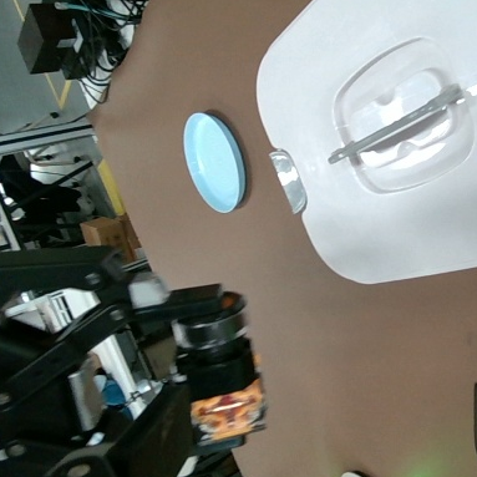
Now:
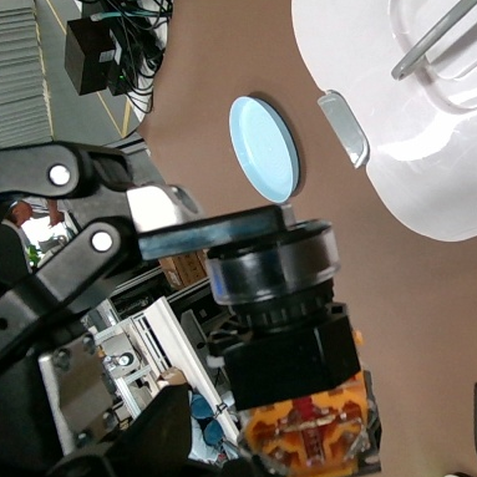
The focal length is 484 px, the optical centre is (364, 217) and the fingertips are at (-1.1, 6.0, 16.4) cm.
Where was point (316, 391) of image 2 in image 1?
[233, 391]
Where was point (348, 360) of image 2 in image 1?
[250, 374]
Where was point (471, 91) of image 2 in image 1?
[386, 179]
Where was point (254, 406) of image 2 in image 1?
[200, 399]
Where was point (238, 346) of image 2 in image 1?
[193, 369]
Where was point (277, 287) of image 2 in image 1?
[214, 341]
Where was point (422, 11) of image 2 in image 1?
[357, 114]
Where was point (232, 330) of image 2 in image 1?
[190, 360]
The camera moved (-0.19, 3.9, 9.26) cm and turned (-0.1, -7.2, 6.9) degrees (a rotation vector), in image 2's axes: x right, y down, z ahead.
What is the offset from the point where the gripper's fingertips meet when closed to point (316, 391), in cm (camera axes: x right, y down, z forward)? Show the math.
In image 1: (233, 391)
Lens distortion: small
Corrected for the turn = (233, 391) rotated by (0.1, 7.2, -6.9) degrees = (317, 397)
Disparity in y = 397 − 391 = 6 px, too small to triangulate
Depth ≈ 15.5 cm
Right of the camera = (x − centre x) × depth ÷ focal length = (316 − 364) × 15.5 ÷ 484 = -1.5 cm
Down from the camera = (y − centre y) × depth ÷ focal length = (391 − 217) × 15.5 ÷ 484 = 5.6 cm
Offset = (right, down, depth) − fingertips = (-1.5, 5.6, 15.5) − (-1.1, 6.0, 16.4) = (-0.4, -0.4, -0.9) cm
Would the fingertips close on that exact spot? yes
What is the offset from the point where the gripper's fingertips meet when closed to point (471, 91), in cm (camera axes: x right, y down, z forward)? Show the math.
In image 1: (386, 179)
Lens distortion: small
Corrected for the turn = (386, 179) rotated by (0.1, 7.2, -6.9) degrees = (443, 172)
Disparity in y = 172 − 91 = 81 px
Pixels from centre = 172 − 217 = -45 px
Depth = (focal length × move down − pixels from centre × move ahead) ÷ disparity = (484 × 3.9 − (-45) × 9.26) ÷ 81 = (1887.6 − (-416.7)) ÷ 81 = 2304.3 ÷ 81 = 28.4 cm
Right of the camera = (x − centre x) × depth ÷ focal length = (471 − 364) × 28.4 ÷ 484 = 6.3 cm
Down from the camera = (y − centre y) × depth ÷ focal length = (91 − 217) × 28.4 ÷ 484 = -7.4 cm
Offset = (right, down, depth) − fingertips = (6.3, -7.4, 28.4) − (-1.1, 6.0, 16.4) = (7.4, -13.4, 12.0) cm
Would the fingertips close on that exact spot? no
